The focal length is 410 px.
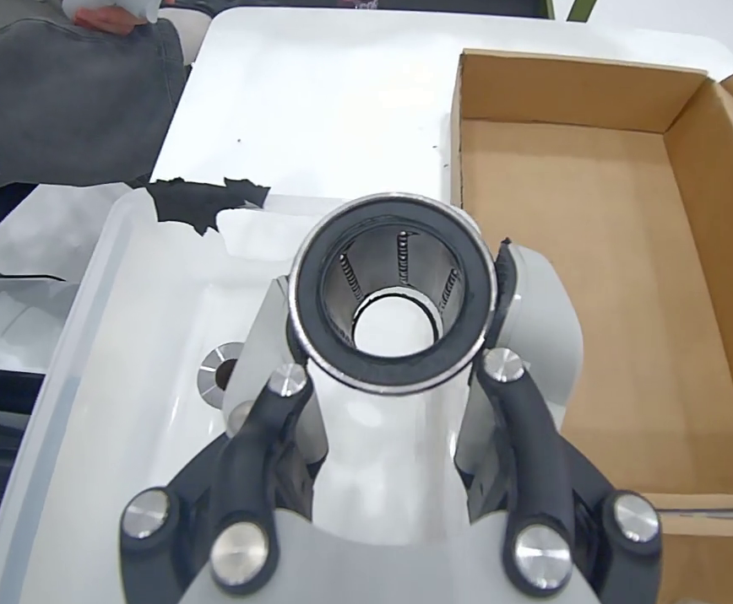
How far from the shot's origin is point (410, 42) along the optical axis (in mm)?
409

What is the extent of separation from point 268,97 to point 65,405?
1.033ft

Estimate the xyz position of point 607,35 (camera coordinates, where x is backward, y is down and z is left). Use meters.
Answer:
(-0.403, -0.305, -0.271)

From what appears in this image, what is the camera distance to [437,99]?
377 mm

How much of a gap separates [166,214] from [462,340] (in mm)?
206

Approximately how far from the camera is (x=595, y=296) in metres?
0.288

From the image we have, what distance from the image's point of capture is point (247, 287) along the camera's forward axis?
312mm

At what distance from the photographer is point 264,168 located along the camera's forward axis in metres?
0.357

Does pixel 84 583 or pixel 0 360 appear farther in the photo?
pixel 0 360

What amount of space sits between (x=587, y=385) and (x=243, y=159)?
1.094 feet

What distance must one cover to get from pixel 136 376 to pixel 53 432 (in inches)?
3.33

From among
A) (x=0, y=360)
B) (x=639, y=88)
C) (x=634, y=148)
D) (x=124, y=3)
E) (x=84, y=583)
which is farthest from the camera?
(x=0, y=360)

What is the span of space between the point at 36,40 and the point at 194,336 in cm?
33.4

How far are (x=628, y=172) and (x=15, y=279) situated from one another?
80.4 centimetres

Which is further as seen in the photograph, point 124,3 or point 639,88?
point 124,3

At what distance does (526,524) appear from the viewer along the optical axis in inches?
2.38

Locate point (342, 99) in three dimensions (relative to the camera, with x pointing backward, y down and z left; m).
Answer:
(-0.383, -0.197, 0.026)

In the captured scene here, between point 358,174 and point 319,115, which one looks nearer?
point 358,174

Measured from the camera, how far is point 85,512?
0.230 meters

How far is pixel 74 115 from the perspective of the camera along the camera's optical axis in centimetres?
39.8

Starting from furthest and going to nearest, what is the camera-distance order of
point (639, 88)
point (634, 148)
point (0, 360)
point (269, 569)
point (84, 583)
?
point (0, 360) → point (634, 148) → point (639, 88) → point (84, 583) → point (269, 569)

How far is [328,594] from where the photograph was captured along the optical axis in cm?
5.7

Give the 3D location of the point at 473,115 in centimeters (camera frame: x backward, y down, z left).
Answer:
(-35.5, -17.3, -9.6)
